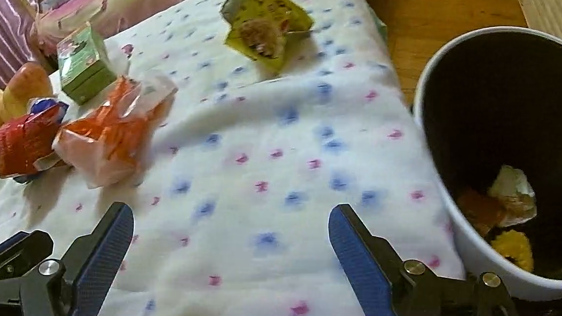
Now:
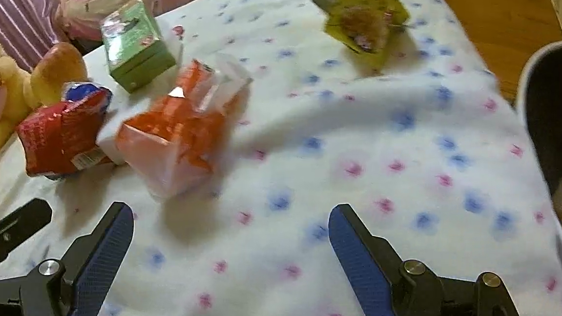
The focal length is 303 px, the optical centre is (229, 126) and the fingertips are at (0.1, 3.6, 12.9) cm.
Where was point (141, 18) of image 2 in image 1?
[88, 41]
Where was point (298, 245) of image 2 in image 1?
[190, 219]
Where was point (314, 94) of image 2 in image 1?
[216, 97]
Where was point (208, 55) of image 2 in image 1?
[143, 71]
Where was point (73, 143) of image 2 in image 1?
[34, 149]
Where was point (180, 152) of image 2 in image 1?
[107, 150]
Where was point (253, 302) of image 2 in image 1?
[154, 265]
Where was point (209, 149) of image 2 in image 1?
[135, 148]
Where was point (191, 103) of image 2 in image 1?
[118, 111]
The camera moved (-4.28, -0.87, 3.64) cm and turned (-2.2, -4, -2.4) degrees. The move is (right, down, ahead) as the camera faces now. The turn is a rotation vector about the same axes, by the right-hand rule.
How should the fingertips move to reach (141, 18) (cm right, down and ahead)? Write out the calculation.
Same point in image 1: (88, 41)
Lens distortion: too large to triangulate
Depth ≈ 24.2 cm
Right of the camera ≈ -7.5 cm
Down from the camera ≈ -9.3 cm
Offset = (right, down, depth) − fingertips = (-7.5, -9.3, 24.2) − (0.1, 3.6, 12.9) = (-7.6, -12.9, 11.3) cm
Between the fingers? no
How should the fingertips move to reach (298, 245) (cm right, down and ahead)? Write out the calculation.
Same point in image 1: (190, 219)
Lens distortion: too large to triangulate
Depth ≈ 12.5 cm
Right of the camera ≈ 3.1 cm
Down from the camera ≈ 5.3 cm
Offset = (right, down, depth) − fingertips = (3.1, 5.3, 12.5) − (0.1, 3.6, 12.9) = (3.0, 1.7, -0.4) cm
Between the fingers? maybe
